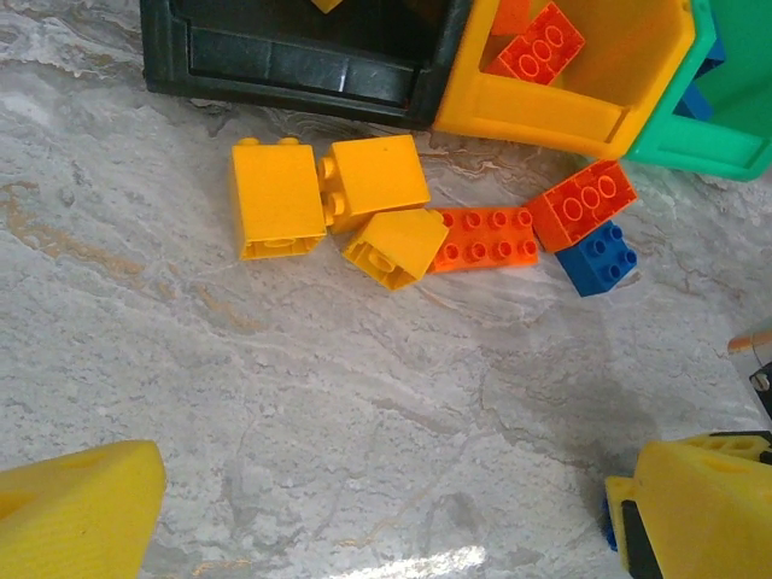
Query: If an object at the centre and the orange-yellow bin at (594, 111) were listed from right to left, would the orange-yellow bin at (594, 111) be listed after or before the centre object?
Result: before
Query: If the camera rolled a half turn around its lens axis, which side of the image would the orange lego at (577, 205) be on, left or right?
Result: left
